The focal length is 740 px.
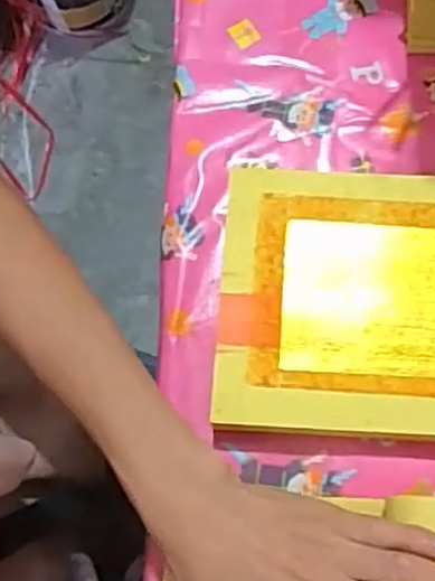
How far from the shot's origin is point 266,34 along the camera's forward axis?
529mm

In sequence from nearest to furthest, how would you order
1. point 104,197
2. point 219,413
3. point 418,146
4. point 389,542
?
point 389,542 → point 219,413 → point 418,146 → point 104,197

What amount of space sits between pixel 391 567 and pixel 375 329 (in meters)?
0.132

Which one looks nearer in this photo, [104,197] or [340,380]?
[340,380]

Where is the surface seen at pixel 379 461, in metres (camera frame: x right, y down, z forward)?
(0.097, 0.102, 0.447)

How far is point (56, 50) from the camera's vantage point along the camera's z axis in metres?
1.420

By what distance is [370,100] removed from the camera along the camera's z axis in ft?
1.671

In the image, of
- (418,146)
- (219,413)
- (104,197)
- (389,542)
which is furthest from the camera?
(104,197)

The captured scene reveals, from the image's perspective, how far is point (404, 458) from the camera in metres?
0.446

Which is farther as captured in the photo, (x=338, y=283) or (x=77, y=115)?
(x=77, y=115)

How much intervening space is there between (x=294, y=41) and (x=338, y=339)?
22.9 centimetres

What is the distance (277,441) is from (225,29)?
293 millimetres

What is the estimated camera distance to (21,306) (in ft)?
1.306

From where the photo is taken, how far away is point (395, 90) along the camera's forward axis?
0.508 meters

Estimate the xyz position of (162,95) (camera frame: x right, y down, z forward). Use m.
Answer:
(-0.103, -0.367, 1.388)

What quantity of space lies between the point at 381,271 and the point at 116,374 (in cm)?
17.1

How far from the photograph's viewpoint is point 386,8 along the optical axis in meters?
0.526

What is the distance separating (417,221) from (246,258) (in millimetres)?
110

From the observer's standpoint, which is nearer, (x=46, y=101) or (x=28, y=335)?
(x=28, y=335)

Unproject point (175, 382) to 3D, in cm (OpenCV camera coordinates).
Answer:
(-2.6, 5.6, 46.2)

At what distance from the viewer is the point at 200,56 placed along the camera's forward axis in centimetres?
53.1

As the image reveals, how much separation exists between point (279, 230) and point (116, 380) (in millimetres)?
139

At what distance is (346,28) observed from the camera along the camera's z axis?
0.526 m
